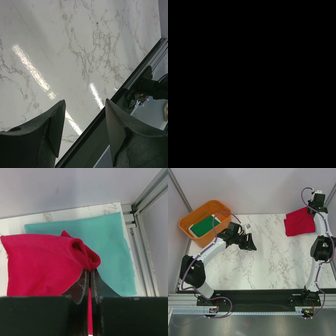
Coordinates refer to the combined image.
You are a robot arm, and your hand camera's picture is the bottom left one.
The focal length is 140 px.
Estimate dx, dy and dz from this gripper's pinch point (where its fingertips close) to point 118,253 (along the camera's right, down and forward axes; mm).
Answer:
(79, -18, 185)

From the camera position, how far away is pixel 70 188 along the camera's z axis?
0.885 feet

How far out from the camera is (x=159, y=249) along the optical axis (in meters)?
0.336

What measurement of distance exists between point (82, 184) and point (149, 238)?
231 millimetres

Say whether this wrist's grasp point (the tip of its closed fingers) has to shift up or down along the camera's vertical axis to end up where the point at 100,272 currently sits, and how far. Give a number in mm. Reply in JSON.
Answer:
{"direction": "down", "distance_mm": 28}

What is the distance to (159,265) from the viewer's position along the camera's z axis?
34.4 cm

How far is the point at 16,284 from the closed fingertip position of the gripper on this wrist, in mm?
184

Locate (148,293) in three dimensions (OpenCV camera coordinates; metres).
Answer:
(0.171, 0.110, 0.351)

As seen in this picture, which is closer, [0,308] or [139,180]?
[0,308]

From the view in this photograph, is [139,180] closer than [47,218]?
Yes

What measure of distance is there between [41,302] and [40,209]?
1.096 feet

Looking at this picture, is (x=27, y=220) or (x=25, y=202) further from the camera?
(x=27, y=220)

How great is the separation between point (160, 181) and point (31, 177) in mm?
250

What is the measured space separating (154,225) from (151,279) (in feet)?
0.476

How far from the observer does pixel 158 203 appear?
1.027 feet

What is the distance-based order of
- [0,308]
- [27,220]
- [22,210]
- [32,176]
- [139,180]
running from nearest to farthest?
[0,308]
[32,176]
[139,180]
[22,210]
[27,220]

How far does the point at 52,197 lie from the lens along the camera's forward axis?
292 millimetres

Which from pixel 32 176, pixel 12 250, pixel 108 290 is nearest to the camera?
pixel 108 290

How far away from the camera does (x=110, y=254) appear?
332mm

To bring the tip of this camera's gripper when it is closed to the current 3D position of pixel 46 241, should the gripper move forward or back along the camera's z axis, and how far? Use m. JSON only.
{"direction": "forward", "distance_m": 0.049}

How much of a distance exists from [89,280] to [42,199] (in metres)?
0.248

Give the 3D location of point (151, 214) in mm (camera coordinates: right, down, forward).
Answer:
(176, -99, 345)

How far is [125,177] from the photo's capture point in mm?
265

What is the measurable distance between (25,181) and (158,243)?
0.319m

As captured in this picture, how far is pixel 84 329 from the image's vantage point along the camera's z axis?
6.6cm

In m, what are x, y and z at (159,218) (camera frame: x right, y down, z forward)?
(0.182, -0.081, 0.317)

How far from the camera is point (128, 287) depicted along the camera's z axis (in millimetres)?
321
